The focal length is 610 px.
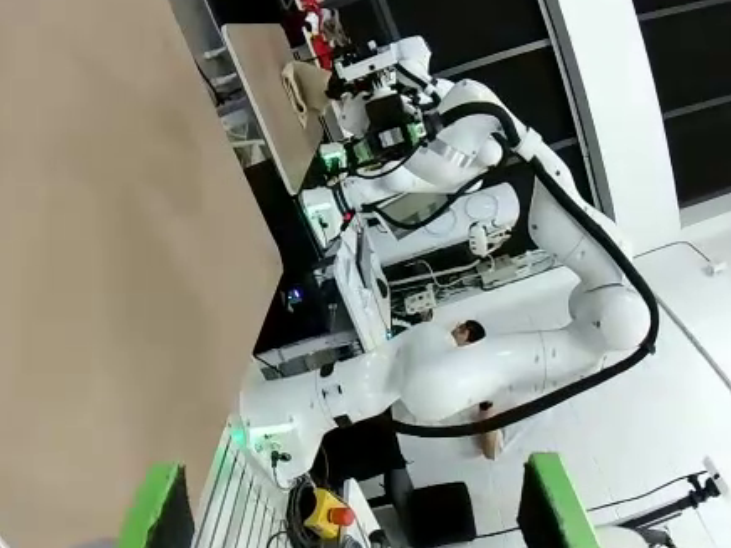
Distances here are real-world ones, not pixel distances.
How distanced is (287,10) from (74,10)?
3.749m

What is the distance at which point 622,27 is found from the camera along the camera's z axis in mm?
4247

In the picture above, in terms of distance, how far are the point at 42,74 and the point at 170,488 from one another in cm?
54.0

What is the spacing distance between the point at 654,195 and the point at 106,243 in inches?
202.62

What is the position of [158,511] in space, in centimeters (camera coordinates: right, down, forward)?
(-4.3, 4.9, 11.4)

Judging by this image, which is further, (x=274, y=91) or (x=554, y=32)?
(x=554, y=32)

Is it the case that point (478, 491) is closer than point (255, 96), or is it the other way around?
point (255, 96)

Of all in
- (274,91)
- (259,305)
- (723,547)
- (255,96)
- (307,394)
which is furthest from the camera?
(723,547)

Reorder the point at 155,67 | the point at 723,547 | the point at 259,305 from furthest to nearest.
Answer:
1. the point at 723,547
2. the point at 259,305
3. the point at 155,67

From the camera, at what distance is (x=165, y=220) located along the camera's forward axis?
70.8cm

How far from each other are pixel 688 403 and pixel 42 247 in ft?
12.086

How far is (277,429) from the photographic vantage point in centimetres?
102.0

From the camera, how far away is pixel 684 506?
0.703m

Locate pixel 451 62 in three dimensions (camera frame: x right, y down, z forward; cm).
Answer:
(71.6, -175.7, 480.2)

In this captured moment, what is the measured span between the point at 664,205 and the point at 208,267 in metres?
5.015

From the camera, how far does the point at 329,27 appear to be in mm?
4235

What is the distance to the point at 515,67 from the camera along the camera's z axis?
4817mm

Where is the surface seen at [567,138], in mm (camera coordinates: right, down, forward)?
(1780, -1209, 5071)

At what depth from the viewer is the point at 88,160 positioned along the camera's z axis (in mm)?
567

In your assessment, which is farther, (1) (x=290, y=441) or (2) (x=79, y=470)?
(1) (x=290, y=441)

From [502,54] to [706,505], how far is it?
373.1 cm

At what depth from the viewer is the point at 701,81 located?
14.756ft

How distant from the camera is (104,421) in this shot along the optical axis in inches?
18.24
